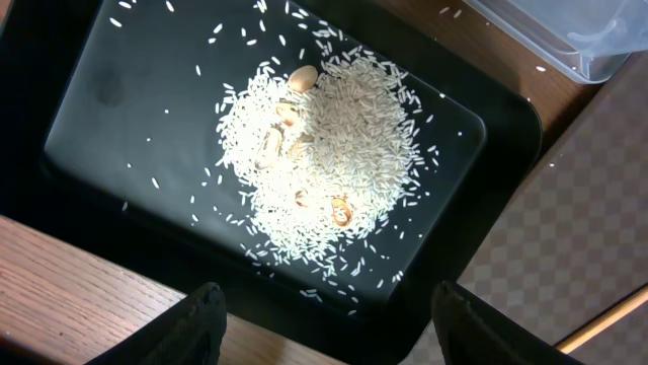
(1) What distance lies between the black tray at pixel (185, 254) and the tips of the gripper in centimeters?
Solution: 15.0
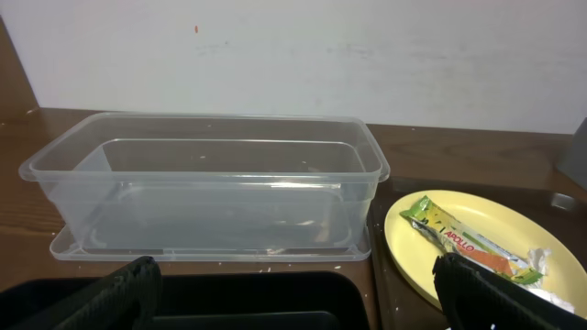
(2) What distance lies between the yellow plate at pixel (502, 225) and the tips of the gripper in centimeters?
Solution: 34.9
